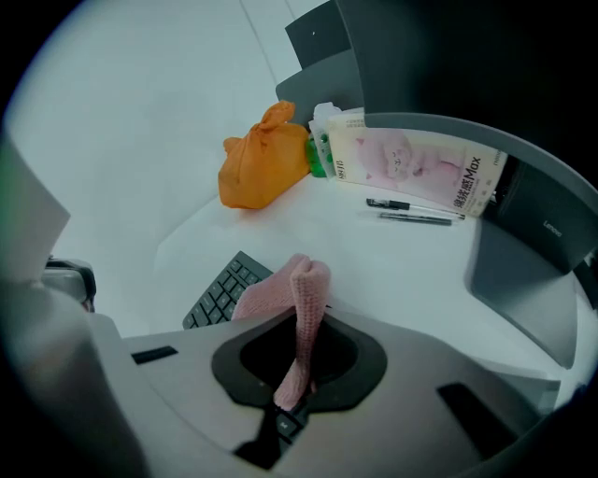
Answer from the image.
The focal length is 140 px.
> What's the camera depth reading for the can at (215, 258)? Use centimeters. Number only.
Not found
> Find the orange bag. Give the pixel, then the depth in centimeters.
(262, 167), 26.8 cm
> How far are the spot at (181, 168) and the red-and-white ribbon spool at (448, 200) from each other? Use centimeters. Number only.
Red-and-white ribbon spool not visible
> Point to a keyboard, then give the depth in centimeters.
(220, 295), 15.1 cm
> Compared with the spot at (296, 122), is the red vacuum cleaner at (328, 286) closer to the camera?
Red vacuum cleaner not found
